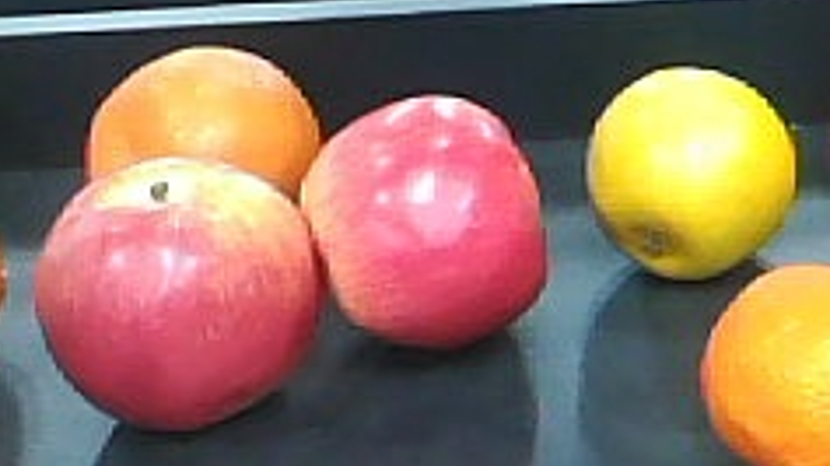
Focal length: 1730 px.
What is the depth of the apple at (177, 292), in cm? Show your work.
Physical span ≈ 9.3 cm
Edges: (47, 336), (313, 247)
Span in the image = √((313 - 47)² + (336 - 247)²) = 280 px
Depth = focal length · physical span / span in the image = 1730 · 9.3 / 280 = 57.5 cm
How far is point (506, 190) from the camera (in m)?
0.630
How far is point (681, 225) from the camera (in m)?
0.671
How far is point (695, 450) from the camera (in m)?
0.602
